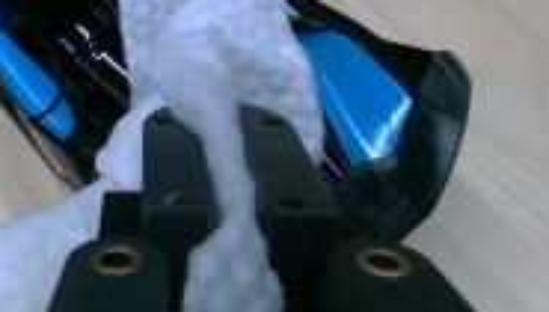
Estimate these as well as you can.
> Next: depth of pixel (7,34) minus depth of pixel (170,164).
53 millimetres.
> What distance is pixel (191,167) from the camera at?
83 millimetres.
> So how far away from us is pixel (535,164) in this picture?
160 millimetres.
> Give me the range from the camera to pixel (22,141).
146 millimetres.
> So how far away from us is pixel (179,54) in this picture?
100 millimetres.
